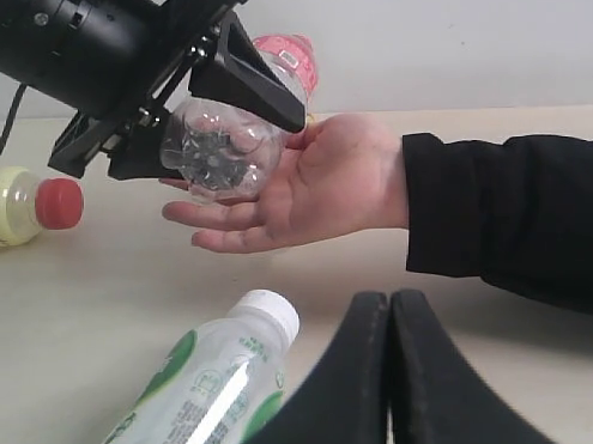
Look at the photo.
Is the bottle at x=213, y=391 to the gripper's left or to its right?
left

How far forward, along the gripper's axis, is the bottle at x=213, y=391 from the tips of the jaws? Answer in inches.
4.4

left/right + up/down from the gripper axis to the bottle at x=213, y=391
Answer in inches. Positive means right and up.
-2.9, -4.4

